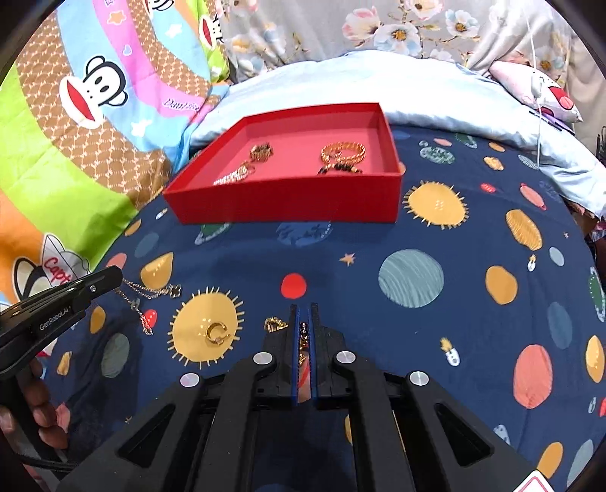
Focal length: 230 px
Give me the range from the camera to pixel (x=278, y=138). I need it in millimeters. around 370 millimeters
Give me the range from the camera to the gold ear cuff @ (x=217, y=332). I need it in millimeters. around 163 millimeters
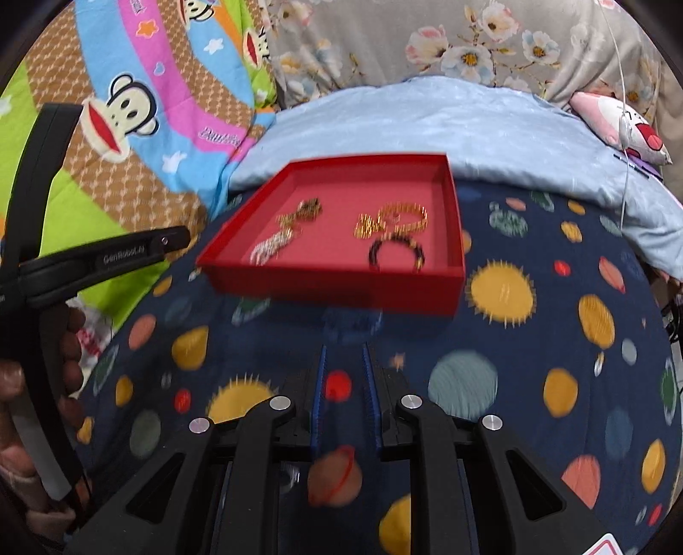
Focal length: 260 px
Give me the range from the camera to pixel (x=156, y=138). I need it in millimeters. around 392 millimeters
Give me the range from the camera to the navy planet-print bedsheet @ (x=534, y=384). I need it in millimeters. around 146 millimeters
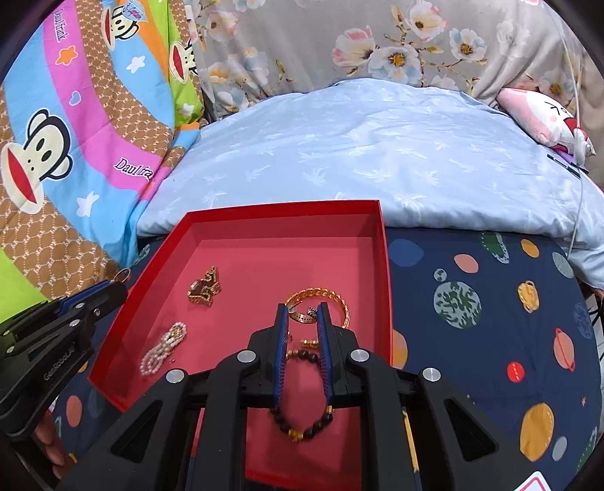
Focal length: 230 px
Give me the range from the camera to pixel (x=276, y=286). I need it in millimeters. around 233 millimeters
Give me the range from the camera to pixel (x=403, y=356). I need it in millimeters. around 160 millimeters
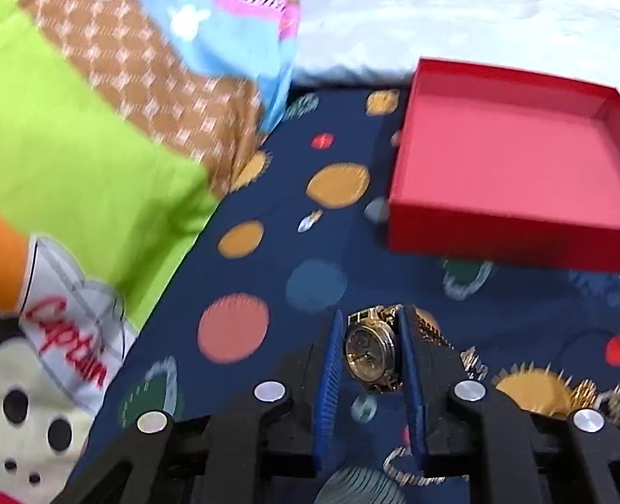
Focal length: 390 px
Give me the range from the camera to the bed @ (x=528, y=12). I need it in millimeters. around 528 millimeters
Give me the range from the camera to the gold watch @ (x=370, y=352). I need it in millimeters. around 118 millimeters
